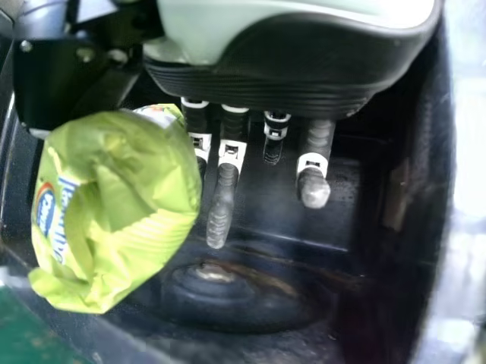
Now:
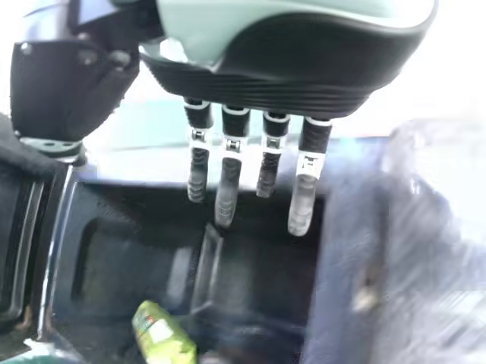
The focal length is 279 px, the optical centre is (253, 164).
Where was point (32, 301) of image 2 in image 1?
out of view
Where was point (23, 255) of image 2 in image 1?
out of view
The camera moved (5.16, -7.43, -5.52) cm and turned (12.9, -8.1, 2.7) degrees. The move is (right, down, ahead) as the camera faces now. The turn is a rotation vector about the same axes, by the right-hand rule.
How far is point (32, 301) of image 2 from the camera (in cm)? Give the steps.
Match in image 1: out of view, so can't triangulate
Depth ≈ 24.1 cm
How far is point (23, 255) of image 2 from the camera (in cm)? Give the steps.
Match in image 1: out of view, so can't triangulate
Depth ≈ 24.7 cm
